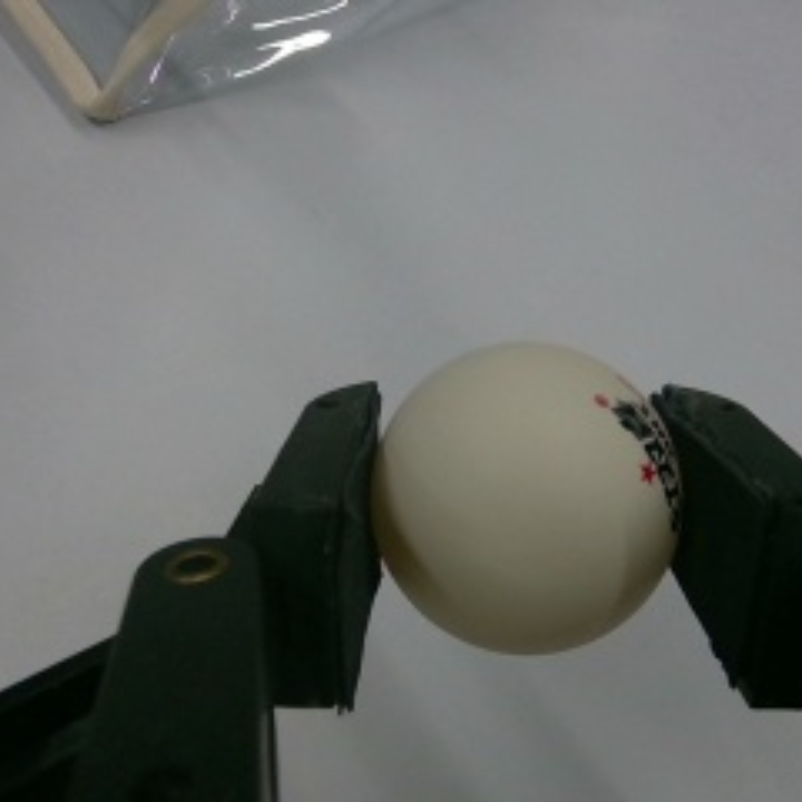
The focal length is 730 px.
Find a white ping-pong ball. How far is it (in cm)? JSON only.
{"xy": [522, 499], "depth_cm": 7.3}
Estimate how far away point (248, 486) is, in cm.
18.4
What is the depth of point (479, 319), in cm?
21.6
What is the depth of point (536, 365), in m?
0.082
